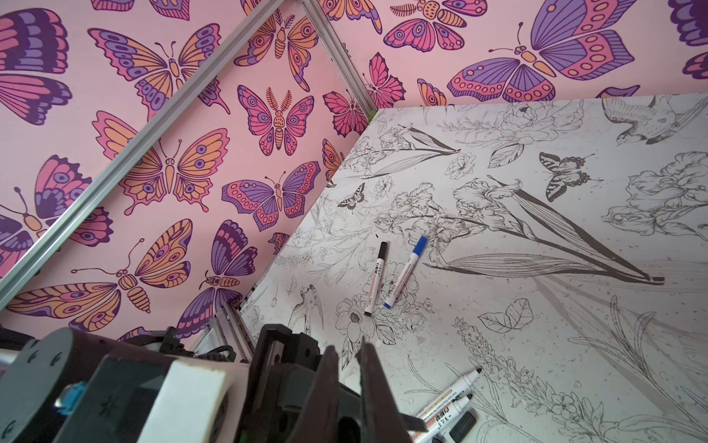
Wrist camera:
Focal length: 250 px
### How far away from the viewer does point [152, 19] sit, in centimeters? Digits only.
47.9

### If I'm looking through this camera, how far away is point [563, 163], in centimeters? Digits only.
41.0

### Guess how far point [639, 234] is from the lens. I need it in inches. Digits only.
12.5

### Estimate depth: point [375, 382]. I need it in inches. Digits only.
2.9

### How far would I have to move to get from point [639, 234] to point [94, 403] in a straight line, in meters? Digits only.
0.496

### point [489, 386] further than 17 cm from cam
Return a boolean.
true

